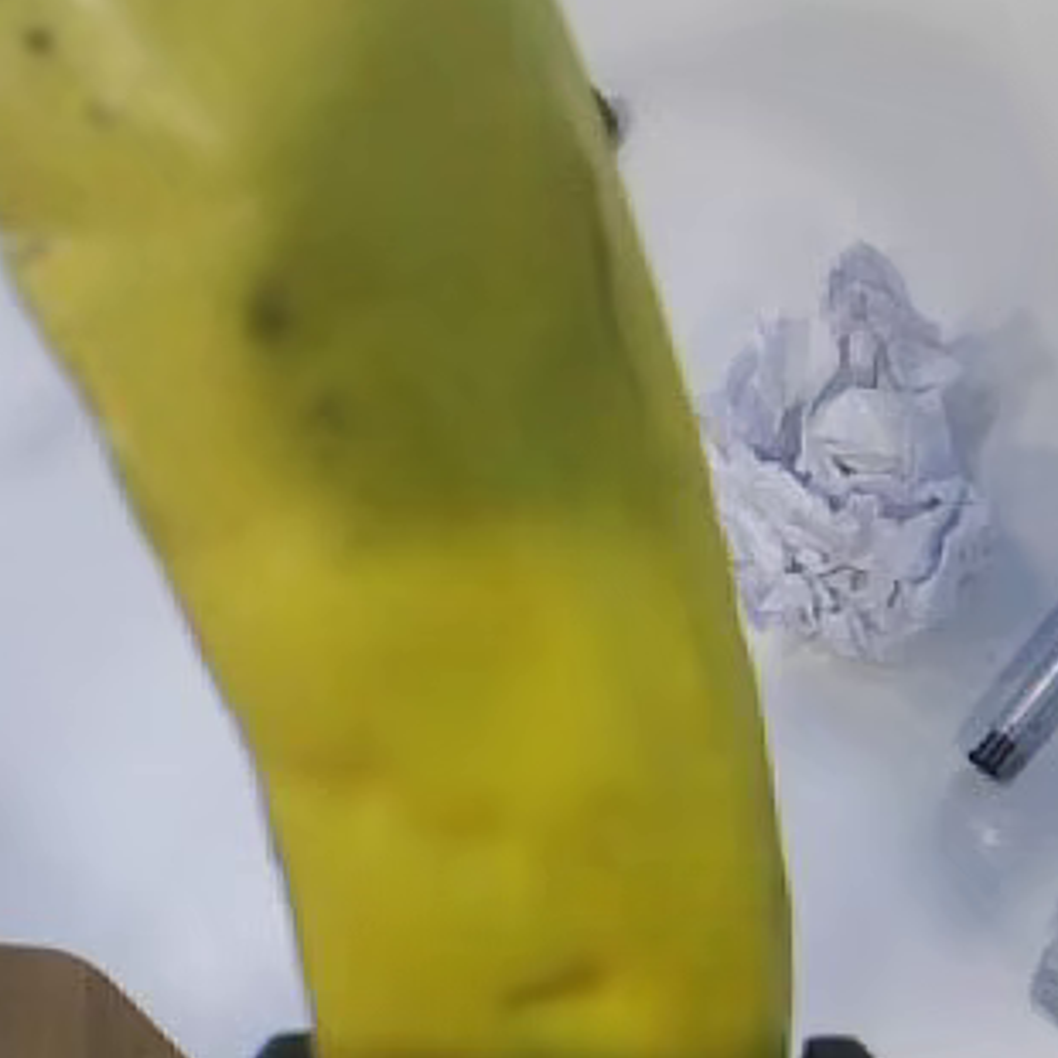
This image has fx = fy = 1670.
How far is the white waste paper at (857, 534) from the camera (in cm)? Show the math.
Actual size ≈ 8.1 cm
Edge pixels: (818, 327), (881, 655)
Size in the image = √((881 − 818)² + (655 − 327)²) = 334 px
Depth = focal length × actual size / size in the image = 1670 × 8.1 / 334 = 40.5 cm
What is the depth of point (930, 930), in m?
0.371
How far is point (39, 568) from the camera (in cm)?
51.1
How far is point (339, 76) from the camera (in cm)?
7.4
